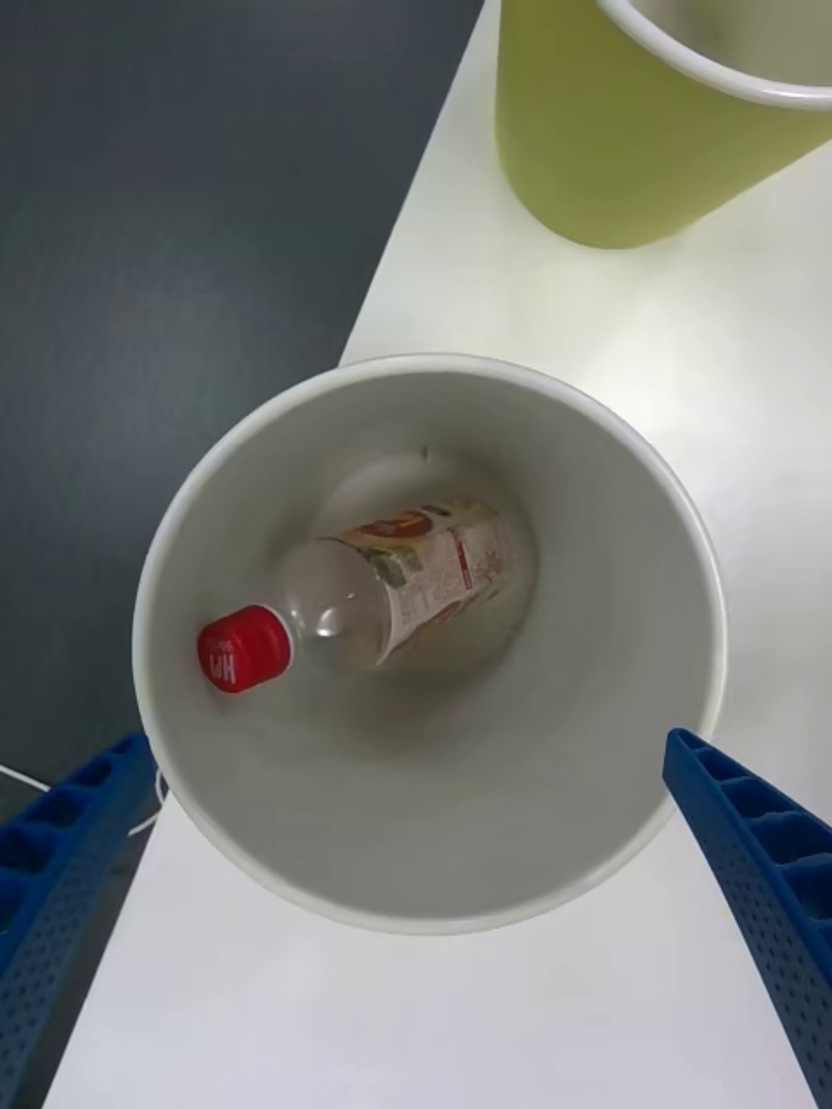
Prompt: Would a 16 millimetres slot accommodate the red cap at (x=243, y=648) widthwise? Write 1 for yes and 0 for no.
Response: 0

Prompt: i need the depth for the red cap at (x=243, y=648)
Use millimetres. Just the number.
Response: 271

